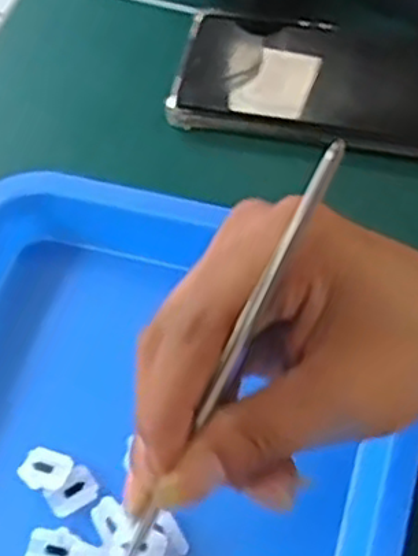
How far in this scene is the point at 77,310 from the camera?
42.2 cm

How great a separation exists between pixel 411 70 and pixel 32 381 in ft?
0.85

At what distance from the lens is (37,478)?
345 mm

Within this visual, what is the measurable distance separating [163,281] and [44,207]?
0.221 ft

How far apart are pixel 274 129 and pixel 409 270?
8.57 inches

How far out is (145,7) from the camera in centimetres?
51.0

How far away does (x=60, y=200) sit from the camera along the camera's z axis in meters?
0.40

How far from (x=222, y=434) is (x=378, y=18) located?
34.5 cm

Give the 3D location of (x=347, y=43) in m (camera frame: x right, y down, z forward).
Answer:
(0.074, -0.126, 0.468)

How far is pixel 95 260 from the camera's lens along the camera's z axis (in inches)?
16.23

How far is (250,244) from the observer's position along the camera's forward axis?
0.726 ft

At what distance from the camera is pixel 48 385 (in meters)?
0.42

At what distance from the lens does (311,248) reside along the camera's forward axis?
0.707 ft

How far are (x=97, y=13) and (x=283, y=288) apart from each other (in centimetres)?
36.1

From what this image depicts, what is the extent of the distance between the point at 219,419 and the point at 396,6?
0.36 m

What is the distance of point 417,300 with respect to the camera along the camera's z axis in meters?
0.24

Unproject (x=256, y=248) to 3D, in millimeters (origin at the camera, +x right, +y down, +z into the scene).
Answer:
(12, -7, 216)

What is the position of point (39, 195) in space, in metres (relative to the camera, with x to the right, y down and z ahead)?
(-0.081, -0.039, 0.397)

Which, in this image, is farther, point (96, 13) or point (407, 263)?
point (96, 13)
